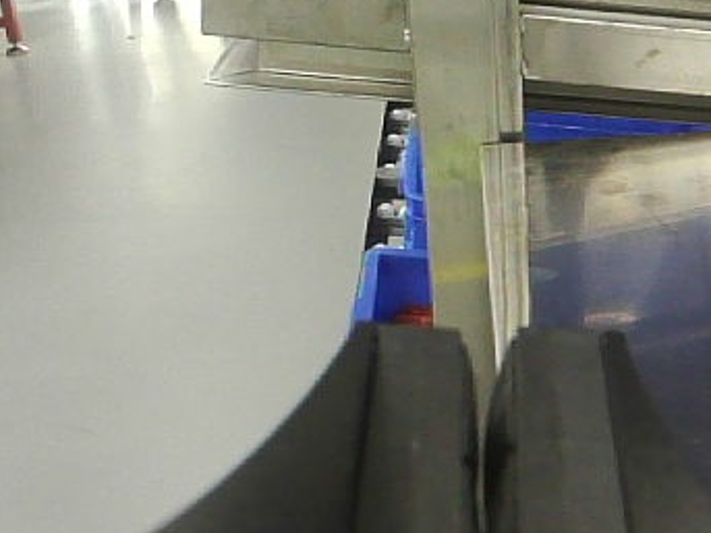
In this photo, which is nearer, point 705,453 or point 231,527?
point 231,527

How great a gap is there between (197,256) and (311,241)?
227mm

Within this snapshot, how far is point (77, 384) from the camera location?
172.0 centimetres

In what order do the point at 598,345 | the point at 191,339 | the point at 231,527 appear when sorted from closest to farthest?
the point at 231,527 < the point at 598,345 < the point at 191,339

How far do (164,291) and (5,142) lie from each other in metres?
1.06

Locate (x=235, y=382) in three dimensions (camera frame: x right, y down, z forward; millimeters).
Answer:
(-190, 182, 1688)

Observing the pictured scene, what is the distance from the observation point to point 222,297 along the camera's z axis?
193.9cm

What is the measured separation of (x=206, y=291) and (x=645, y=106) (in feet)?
4.78

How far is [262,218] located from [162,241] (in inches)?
8.30

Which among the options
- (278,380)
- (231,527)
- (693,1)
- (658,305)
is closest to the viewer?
(231,527)

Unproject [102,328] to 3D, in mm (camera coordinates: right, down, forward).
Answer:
(-439, 105, 1867)

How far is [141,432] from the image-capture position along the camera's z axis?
159.1cm

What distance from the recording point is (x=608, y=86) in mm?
575

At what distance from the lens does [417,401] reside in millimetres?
100

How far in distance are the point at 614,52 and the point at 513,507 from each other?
51.9 cm

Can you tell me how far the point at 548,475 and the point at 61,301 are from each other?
1.97 meters

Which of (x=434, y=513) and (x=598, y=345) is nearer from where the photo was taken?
(x=434, y=513)

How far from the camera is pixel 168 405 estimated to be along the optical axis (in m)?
1.65

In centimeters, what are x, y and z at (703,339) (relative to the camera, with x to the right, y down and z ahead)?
(13.1, 2.8, 38.1)

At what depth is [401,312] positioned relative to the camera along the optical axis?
107.4 centimetres

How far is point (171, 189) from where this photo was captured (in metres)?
2.41

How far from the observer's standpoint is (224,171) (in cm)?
249.6

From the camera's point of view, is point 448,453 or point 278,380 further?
point 278,380
